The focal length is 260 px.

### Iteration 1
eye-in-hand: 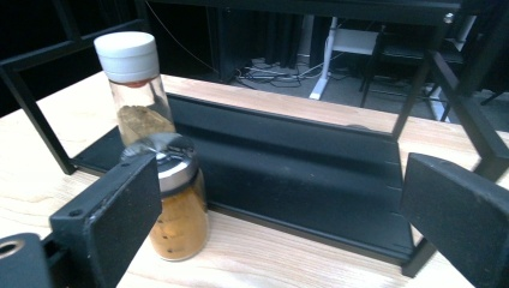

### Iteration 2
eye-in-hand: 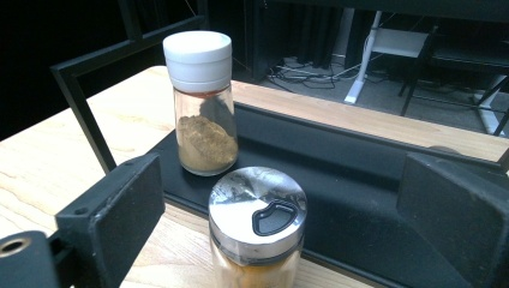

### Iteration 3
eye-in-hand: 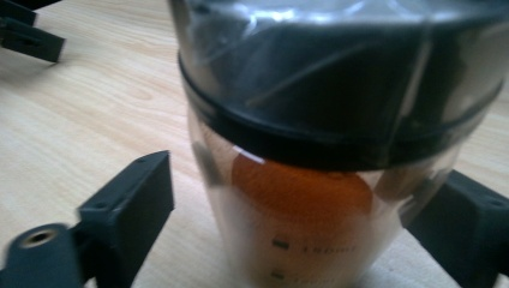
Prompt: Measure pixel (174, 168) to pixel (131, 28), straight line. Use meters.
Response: That's roughly 0.191 m.

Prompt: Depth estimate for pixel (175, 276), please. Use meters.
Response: About 0.095 m.

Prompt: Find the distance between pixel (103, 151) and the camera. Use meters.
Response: The camera is 0.138 m from pixel (103, 151).

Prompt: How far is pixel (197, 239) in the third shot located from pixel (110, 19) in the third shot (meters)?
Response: Straight line: 0.260 m.

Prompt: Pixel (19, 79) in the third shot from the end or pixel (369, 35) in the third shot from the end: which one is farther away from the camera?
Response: It's pixel (369, 35) in the third shot from the end.

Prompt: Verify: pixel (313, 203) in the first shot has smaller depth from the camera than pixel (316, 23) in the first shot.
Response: Yes

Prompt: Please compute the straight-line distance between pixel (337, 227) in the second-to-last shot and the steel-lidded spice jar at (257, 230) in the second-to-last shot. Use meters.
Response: About 0.130 m apart.

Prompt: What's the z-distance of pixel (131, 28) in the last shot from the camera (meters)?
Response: Close to 0.245 m.

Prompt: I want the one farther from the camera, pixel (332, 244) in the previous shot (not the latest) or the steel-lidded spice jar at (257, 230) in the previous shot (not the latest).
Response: I think pixel (332, 244) in the previous shot (not the latest).

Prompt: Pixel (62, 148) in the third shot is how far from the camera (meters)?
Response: Roughly 0.141 m.

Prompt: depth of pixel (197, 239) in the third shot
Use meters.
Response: It's about 0.104 m away.

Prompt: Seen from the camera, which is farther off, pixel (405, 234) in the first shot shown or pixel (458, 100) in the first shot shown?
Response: Pixel (405, 234) in the first shot shown is further.

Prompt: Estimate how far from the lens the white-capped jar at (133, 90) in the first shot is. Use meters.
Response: Roughly 0.266 m from the viewpoint.

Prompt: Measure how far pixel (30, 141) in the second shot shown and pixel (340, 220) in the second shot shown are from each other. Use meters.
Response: About 0.382 m apart.

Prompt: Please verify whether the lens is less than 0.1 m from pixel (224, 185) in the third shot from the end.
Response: No

